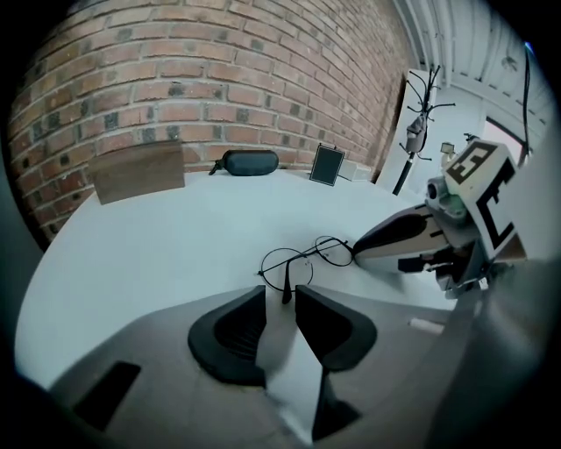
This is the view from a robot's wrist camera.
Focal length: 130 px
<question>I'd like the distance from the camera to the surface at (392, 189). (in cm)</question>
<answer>102.4 cm</answer>
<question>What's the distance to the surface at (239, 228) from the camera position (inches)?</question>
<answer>7.2 in</answer>
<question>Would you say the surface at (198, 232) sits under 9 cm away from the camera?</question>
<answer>no</answer>
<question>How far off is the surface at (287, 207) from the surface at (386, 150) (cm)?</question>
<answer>152.9 cm</answer>
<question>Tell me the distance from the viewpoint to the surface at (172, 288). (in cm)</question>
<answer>9.7 cm</answer>
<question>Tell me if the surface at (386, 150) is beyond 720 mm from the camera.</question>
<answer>yes</answer>
